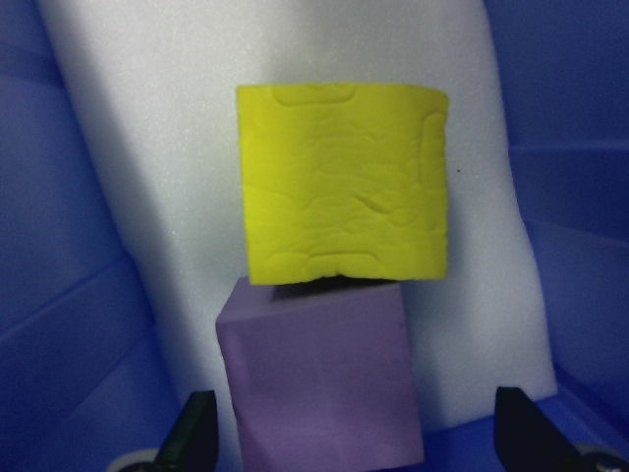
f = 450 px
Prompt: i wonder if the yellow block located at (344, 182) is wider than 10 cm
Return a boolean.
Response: false

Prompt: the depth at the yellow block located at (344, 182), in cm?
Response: Looks like 13.1 cm.

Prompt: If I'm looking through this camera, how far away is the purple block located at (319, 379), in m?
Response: 0.138 m or so.

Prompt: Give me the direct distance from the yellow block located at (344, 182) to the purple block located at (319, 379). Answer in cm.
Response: About 6.0 cm, straight-line.

